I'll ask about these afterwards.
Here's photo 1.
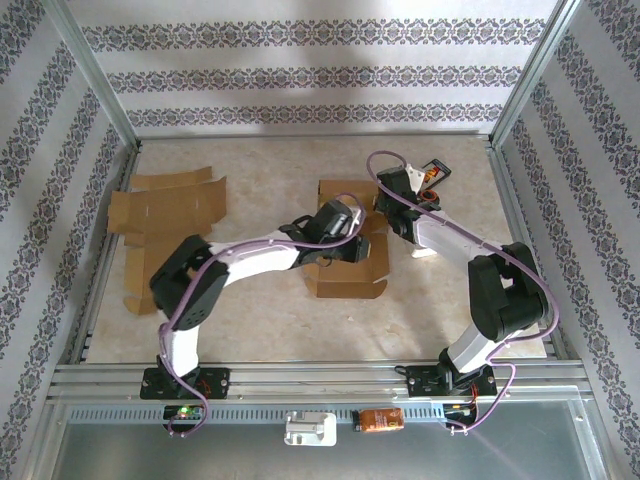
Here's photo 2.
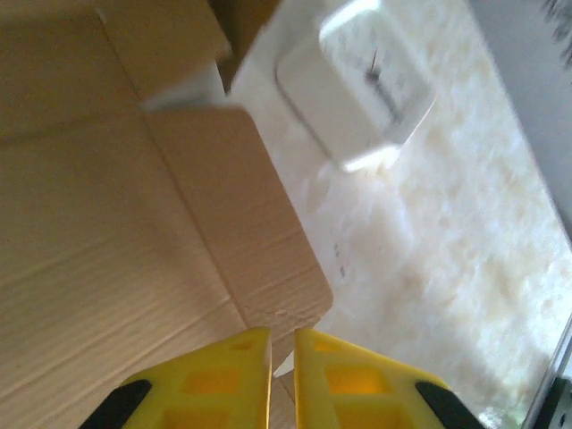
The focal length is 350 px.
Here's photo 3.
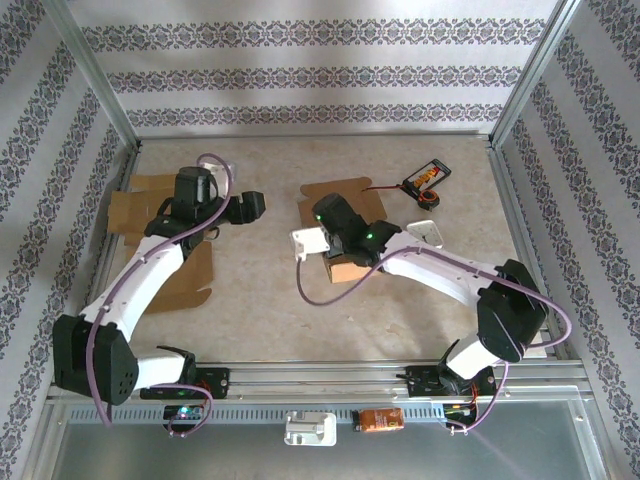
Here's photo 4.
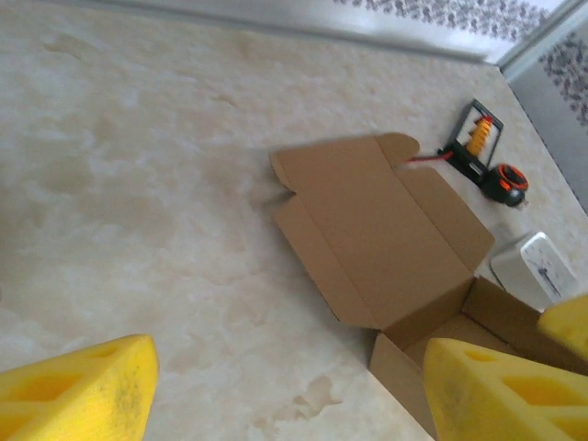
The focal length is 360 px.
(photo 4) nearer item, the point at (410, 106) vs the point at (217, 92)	the point at (217, 92)
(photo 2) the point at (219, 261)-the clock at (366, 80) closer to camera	the point at (219, 261)
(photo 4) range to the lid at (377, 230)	0.37 metres
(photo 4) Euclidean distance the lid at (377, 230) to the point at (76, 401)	0.34 metres
